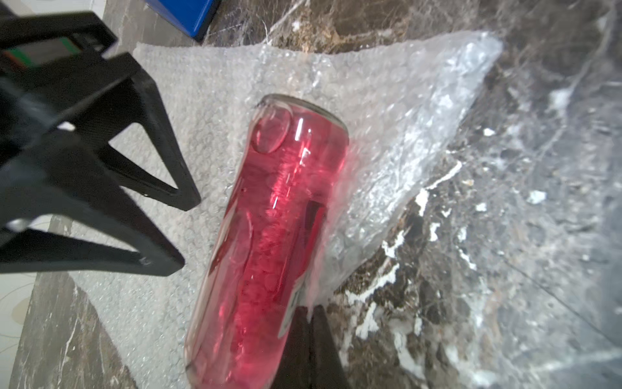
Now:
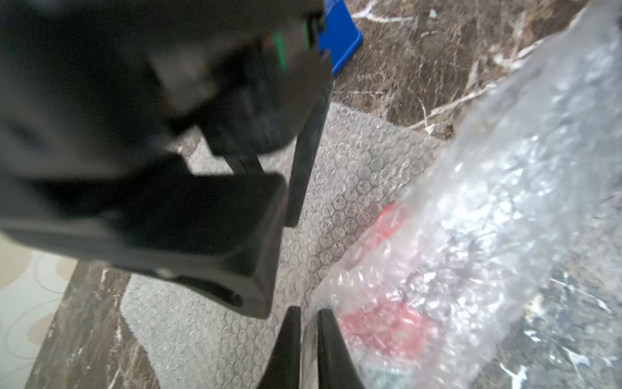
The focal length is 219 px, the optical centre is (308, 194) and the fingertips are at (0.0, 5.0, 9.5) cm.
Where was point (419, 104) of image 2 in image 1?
[263, 26]
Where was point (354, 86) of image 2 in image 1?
[222, 25]
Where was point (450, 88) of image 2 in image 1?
[282, 4]
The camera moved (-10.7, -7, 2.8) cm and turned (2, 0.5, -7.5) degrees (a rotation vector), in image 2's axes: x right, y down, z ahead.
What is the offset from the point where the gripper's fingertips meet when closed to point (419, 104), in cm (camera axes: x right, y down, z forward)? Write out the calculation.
Same point in image 1: (263, 26)
Lens distortion: small
With the camera's turn undone = (263, 26) rotated by (-2, -0.5, 7.5) degrees = (283, 33)
Parallax in x = 283 - 419 = -136 px
Pixels from centre = 283 - 308 = -25 px
Depth = (focal length * move right - pixels from centre * move ahead) / parallax = (219 * (-10.7) - (-25) * 2.8) / (-136) = (-2343.3 - (-70)) / (-136) = -2273.3 / (-136) = 16.7 cm
Right of the camera ~ 8.5 cm
Down from the camera ~ -6.4 cm
Offset = (right, down, depth) - fingertips = (8.5, -6.4, 16.7) - (0.0, 5.0, 9.5) = (8.5, -11.4, 7.2) cm
If I closed now, would that point be between the fingertips? no
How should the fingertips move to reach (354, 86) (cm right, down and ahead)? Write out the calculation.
Same point in image 1: (222, 25)
Lens distortion: small
With the camera's turn undone = (222, 25) rotated by (-2, -0.5, 7.5) degrees = (244, 27)
Parallax in x = 244 - 354 = -110 px
Pixels from centre = 244 - 308 = -64 px
Depth = (focal length * move right - pixels from centre * move ahead) / parallax = (219 * (-10.7) - (-64) * 2.8) / (-110) = (-2343.3 - (-179.2)) / (-110) = -2164.1 / (-110) = 19.7 cm
Right of the camera ~ 4.1 cm
Down from the camera ~ -9.0 cm
Offset = (right, down, depth) - fingertips = (4.1, -9.0, 19.7) - (0.0, 5.0, 9.5) = (4.1, -14.0, 10.2) cm
If I closed now, would that point be between the fingertips? no
